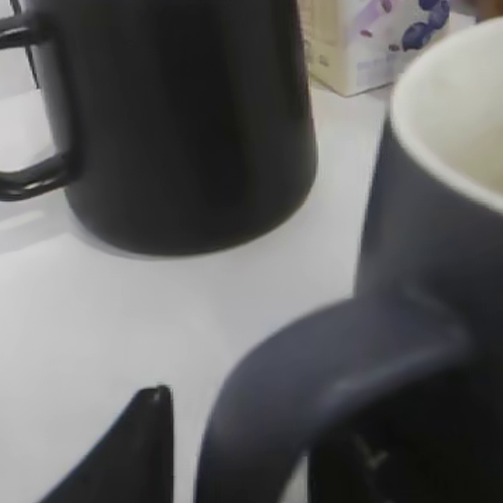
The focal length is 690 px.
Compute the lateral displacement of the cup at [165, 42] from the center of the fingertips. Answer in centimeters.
1.9 cm to the left
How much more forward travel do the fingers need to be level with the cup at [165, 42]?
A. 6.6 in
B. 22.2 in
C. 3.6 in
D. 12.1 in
C.
